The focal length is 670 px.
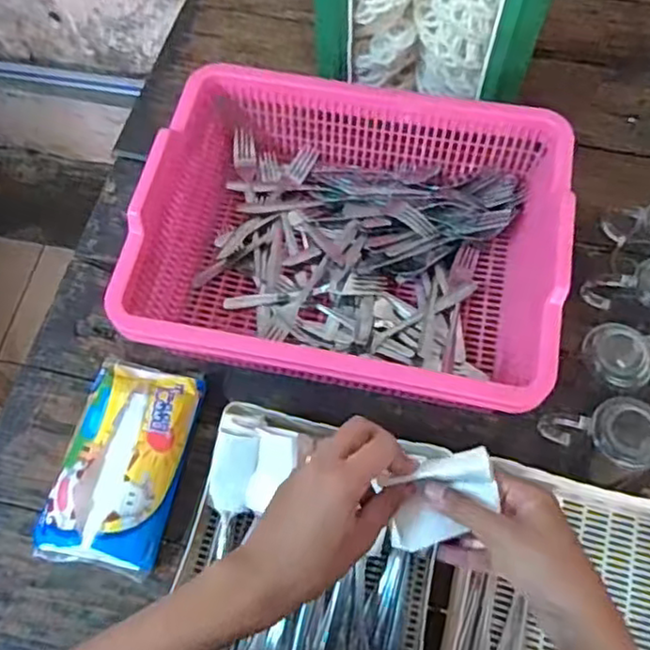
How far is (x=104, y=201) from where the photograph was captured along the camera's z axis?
0.78 meters

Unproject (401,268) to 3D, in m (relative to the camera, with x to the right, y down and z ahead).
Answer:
(0.078, -0.058, 0.687)

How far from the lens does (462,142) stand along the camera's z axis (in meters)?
0.72

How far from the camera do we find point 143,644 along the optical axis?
361 mm

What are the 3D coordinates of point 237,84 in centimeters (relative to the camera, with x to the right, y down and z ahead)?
(-9.2, -25.1, 70.4)

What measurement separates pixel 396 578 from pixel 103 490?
26.3 cm

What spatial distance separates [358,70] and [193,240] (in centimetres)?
26.0

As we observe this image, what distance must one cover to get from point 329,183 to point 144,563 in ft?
1.40

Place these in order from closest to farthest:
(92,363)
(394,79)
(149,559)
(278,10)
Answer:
(149,559), (92,363), (394,79), (278,10)

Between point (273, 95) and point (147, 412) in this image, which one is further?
point (273, 95)

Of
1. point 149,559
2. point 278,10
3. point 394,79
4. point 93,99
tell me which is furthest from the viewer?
point 93,99

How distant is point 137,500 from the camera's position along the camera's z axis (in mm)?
587

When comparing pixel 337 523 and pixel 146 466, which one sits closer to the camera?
pixel 337 523

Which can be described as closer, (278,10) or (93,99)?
(278,10)

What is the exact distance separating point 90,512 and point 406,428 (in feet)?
0.99

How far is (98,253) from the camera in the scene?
0.76 metres

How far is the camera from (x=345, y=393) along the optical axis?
682mm

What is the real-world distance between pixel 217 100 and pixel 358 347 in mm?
306

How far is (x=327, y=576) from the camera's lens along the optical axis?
1.281ft

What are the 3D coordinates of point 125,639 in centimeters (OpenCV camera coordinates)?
(-10.7, 16.8, 36.2)

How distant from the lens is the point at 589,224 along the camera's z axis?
0.77 meters

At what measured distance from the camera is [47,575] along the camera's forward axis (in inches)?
23.85

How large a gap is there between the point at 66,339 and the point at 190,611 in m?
0.41
